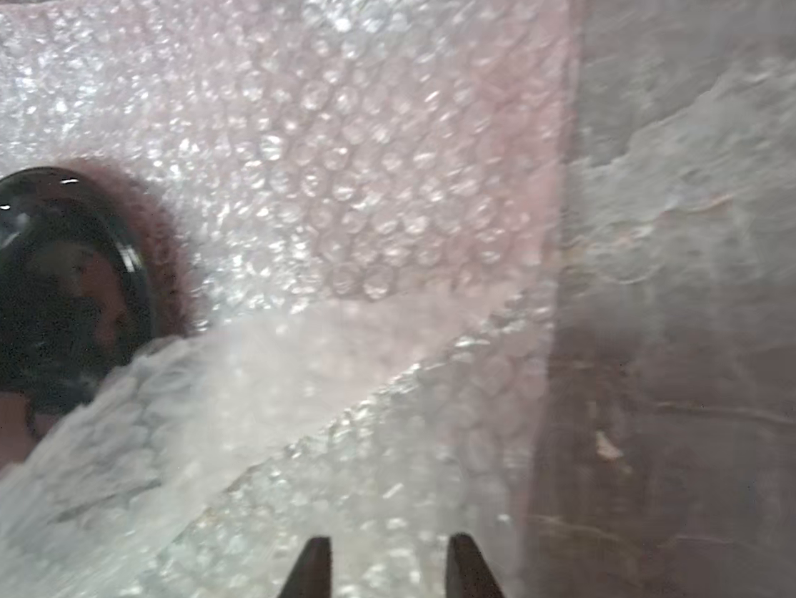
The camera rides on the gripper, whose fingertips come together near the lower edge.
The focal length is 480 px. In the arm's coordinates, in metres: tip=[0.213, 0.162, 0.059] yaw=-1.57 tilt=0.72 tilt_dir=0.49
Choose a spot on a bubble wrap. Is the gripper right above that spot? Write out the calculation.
Bubble wrap: at (316, 121)
Where the gripper would land: (450, 507)
Error right in the picture: about -0.046 m
Error up in the picture: about 0.119 m
Picture right, in the arm's axes = (cos(yaw), sin(yaw)) = (cos(-1.57), sin(-1.57)) = (0.001, -1.000)
Picture up, in the arm's axes = (-sin(yaw), cos(yaw)) = (1.000, 0.001)
Move = error right * picture right + error up * picture up = -0.046 * (0.001, -1.000) + 0.119 * (1.000, 0.001) = (0.119, 0.046) m
Target = tip + move = (0.213, 0.162) + (0.119, 0.046) = (0.332, 0.208) m
Distance to move = sqrt(0.119^2 + 0.046^2) = 0.128 m
Lined up (within 0.02 m)? 0.128 >= 0.02, so no
